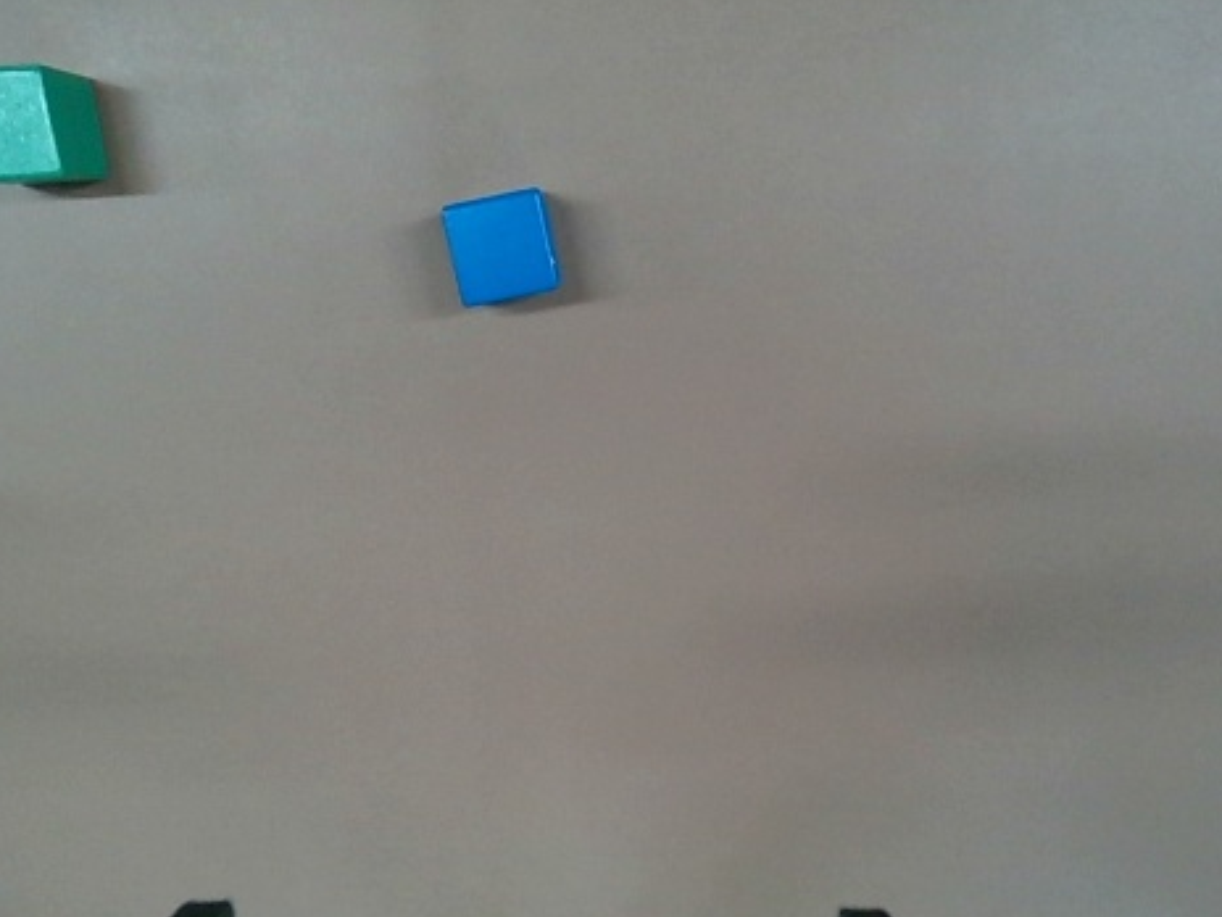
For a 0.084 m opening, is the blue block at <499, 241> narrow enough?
yes

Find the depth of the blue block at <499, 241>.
50.5 cm

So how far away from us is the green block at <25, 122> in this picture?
47.8 cm

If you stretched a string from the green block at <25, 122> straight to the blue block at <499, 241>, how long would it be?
22.9 cm

